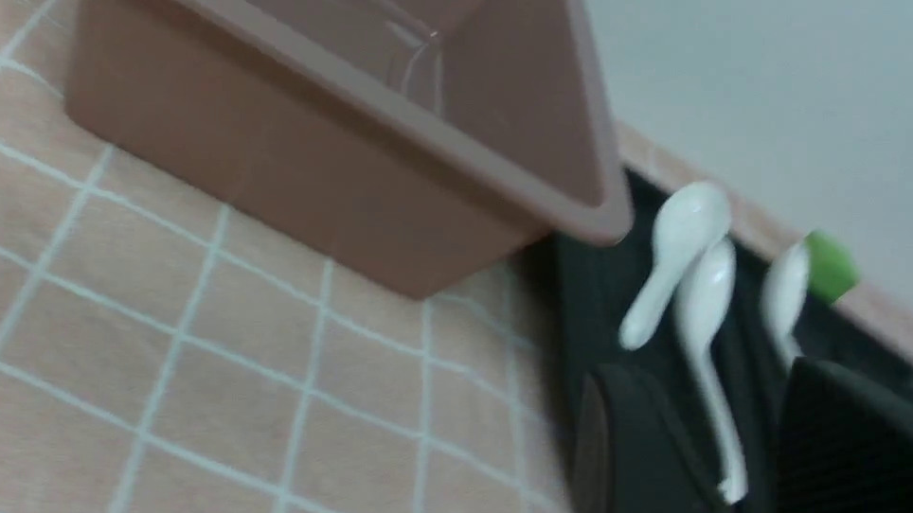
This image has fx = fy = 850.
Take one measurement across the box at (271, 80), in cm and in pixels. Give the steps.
Actual size ~ 22.0 cm
Edge pixels: (64, 80), (602, 80)
Size in pixels = 602 - 64 = 538 px
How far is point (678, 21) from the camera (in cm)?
59.0
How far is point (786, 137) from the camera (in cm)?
64.9
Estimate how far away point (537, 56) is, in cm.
42.0
